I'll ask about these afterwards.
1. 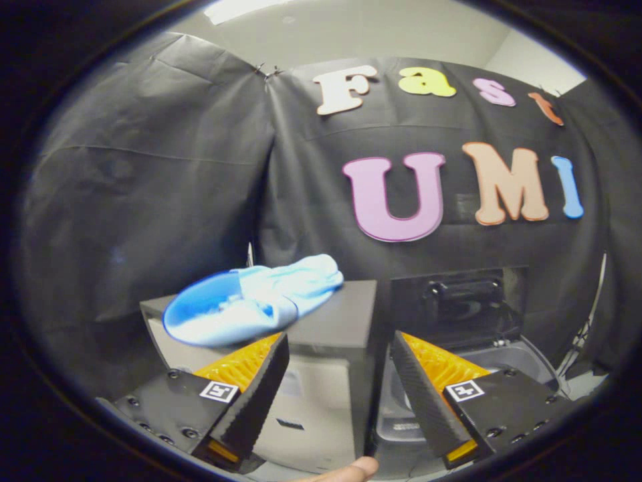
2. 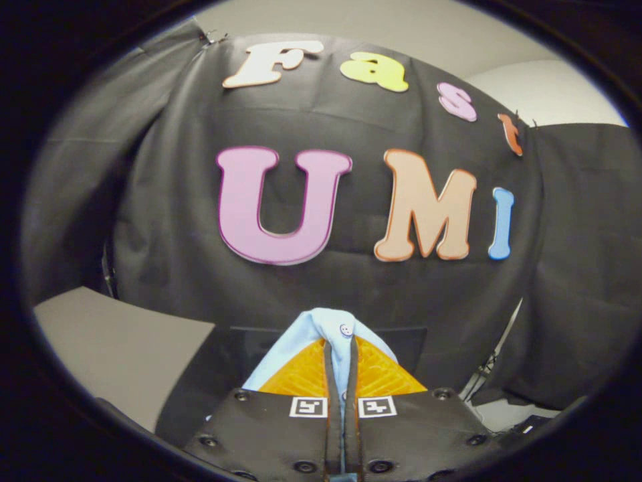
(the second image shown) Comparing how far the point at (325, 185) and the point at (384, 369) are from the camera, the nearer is the point at (384, 369).
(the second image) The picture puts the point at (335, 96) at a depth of 46.3 cm.
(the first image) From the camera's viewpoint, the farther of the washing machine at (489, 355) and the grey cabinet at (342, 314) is the washing machine.
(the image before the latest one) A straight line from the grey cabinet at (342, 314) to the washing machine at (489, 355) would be 41.6 cm long.
